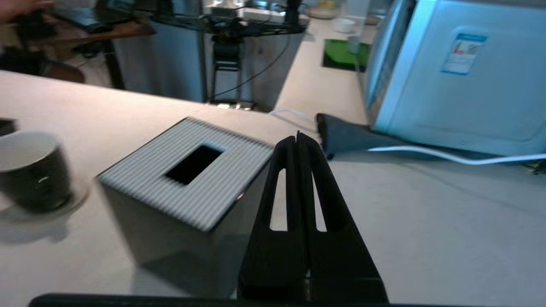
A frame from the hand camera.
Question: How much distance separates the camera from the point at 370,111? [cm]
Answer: The camera is 65.7 centimetres from the point at 370,111.

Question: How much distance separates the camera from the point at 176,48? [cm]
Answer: The camera is 176.3 centimetres from the point at 176,48.

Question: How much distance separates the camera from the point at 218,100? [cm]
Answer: The camera is 143.2 centimetres from the point at 218,100.

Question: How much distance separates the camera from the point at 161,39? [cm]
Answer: The camera is 175.6 centimetres from the point at 161,39.

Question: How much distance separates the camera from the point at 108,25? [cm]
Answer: The camera is 130.5 centimetres from the point at 108,25.

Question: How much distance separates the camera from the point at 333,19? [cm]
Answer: The camera is 155.3 centimetres from the point at 333,19.

